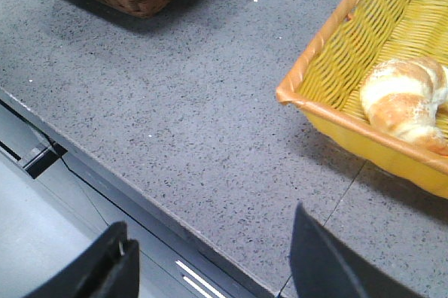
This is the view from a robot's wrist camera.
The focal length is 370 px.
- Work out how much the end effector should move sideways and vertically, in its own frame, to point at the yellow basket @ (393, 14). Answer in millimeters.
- Move the gripper 204mm right and 61mm up.
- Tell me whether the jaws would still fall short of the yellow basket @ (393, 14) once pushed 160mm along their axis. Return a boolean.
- true
